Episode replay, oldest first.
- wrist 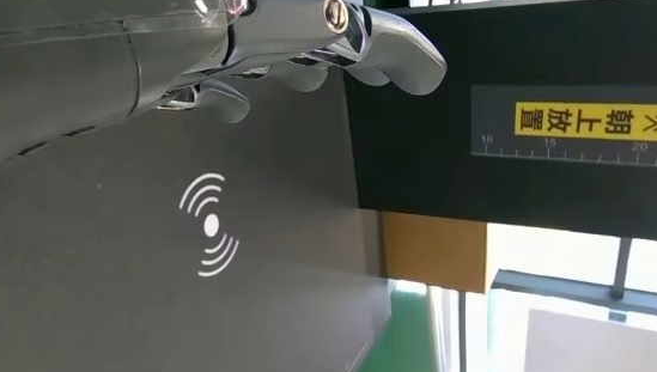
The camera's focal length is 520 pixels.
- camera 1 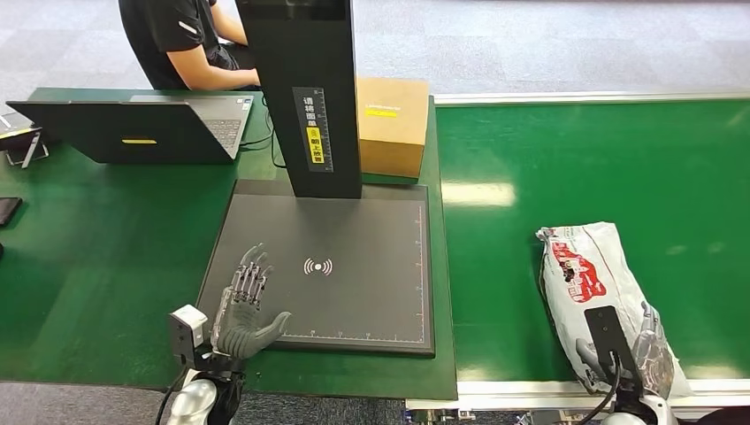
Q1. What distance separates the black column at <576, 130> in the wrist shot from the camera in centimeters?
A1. About 31.4 cm from the camera.

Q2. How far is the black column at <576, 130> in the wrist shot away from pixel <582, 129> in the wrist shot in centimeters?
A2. They're about 0.3 cm apart.

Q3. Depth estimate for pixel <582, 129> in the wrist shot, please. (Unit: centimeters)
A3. The depth is 31.2 cm.

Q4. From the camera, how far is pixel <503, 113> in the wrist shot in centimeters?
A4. I'd say 33.1 cm.

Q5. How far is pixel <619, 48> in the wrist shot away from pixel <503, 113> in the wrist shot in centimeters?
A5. It's about 7.0 cm.

